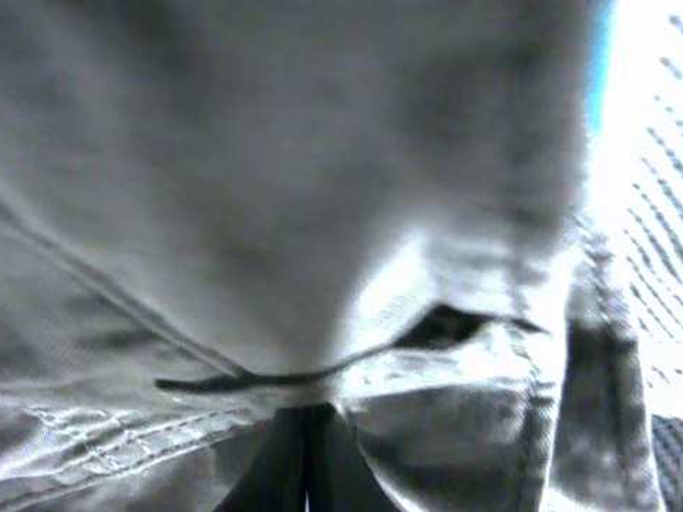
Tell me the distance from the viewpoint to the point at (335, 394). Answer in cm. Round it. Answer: It's roughly 11 centimetres from the lens.
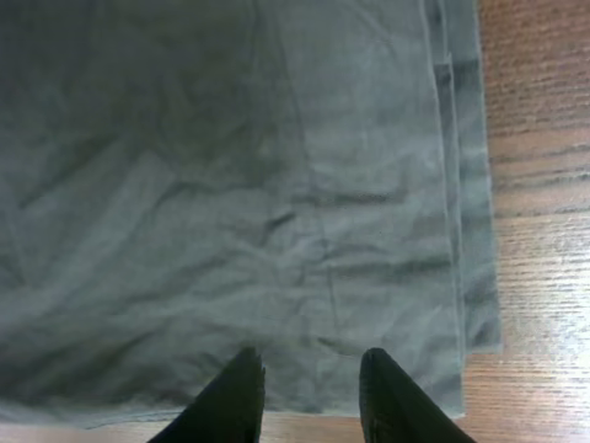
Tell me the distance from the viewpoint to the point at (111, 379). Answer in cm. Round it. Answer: It's roughly 24 centimetres from the lens.
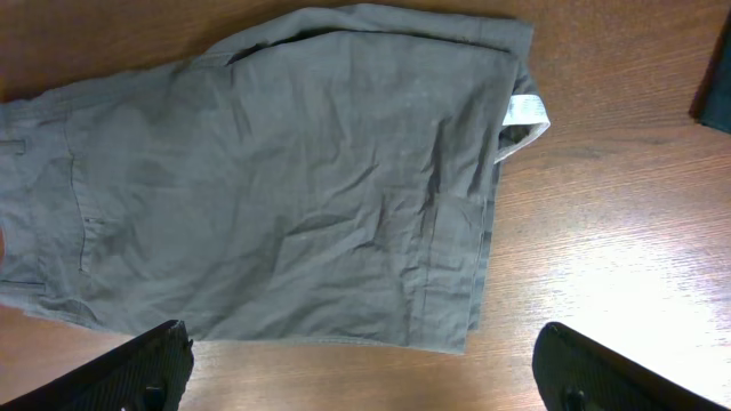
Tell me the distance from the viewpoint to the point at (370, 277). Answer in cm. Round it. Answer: It's roughly 37 centimetres from the lens.
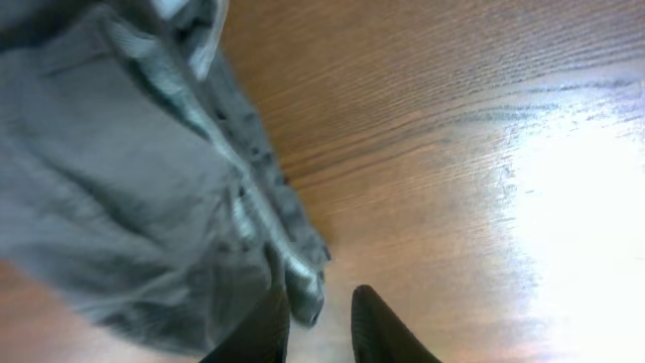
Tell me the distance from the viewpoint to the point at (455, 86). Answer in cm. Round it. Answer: It's roughly 19 centimetres from the lens.
